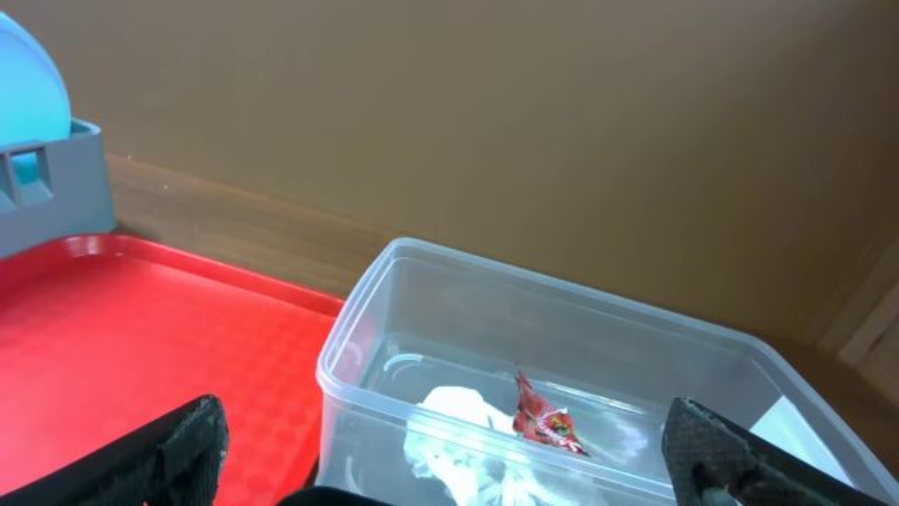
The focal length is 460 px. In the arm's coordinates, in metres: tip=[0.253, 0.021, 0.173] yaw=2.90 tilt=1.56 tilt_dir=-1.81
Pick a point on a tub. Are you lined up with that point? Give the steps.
Tub: at (326, 368)
Where the gripper would land, going straight down: below the image
Error right in the image ~ -0.038 m
Error up in the image ~ 0.103 m
Image right, in the arm's axes = (cos(yaw), sin(yaw)) = (cos(2.90), sin(2.90)) = (-0.971, 0.239)
Image up, in the arm's axes = (-sin(yaw), cos(yaw)) = (-0.239, -0.971)
Move = error right * image right + error up * image up = -0.038 * (-0.971, 0.239) + 0.103 * (-0.239, -0.971) = (0.012, -0.109) m
New position = tip + move = (0.253, 0.021) + (0.012, -0.109) = (0.265, -0.088) m
Distance to move = sqrt(0.012**2 + (-0.109)**2) = 0.110 m
Lined up (within 0.02 m)? 0.110 >= 0.02, so no
